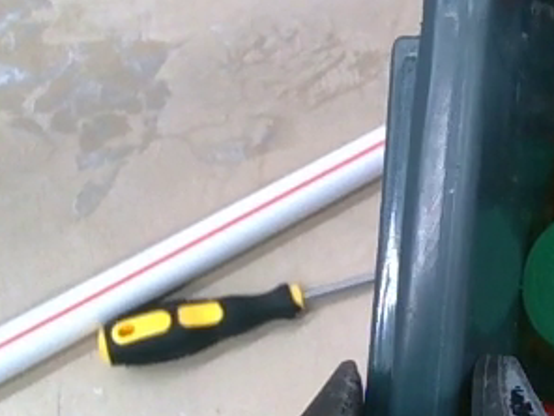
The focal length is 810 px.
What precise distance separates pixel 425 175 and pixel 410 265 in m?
0.014

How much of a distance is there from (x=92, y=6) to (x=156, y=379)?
22.7 cm

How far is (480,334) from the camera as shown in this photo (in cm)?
13.0

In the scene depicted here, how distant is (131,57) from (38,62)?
51mm

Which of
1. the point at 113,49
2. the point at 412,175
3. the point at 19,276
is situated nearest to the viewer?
the point at 412,175

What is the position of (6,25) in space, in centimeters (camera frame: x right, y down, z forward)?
(-15.0, -10.5, 52.3)

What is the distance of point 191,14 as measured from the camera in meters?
0.523

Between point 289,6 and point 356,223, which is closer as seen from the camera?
point 356,223

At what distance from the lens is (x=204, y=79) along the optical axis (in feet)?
1.667

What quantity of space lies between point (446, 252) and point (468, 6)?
0.038 metres

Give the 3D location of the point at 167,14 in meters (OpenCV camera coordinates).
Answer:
(-0.062, -0.117, 0.523)

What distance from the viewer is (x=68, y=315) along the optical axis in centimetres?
44.4

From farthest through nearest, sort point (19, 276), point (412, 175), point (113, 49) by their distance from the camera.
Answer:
point (113, 49), point (19, 276), point (412, 175)

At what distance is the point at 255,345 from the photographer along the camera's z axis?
0.456m

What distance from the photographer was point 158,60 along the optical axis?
1.683ft

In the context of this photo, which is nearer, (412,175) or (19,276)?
(412,175)

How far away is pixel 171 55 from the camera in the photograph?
51.4 cm

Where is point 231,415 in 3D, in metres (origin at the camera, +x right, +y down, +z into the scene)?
(-0.022, 0.110, 0.444)

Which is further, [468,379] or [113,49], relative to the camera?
[113,49]

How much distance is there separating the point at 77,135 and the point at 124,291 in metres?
0.103

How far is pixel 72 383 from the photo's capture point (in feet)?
1.485

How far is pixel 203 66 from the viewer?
1.678 ft
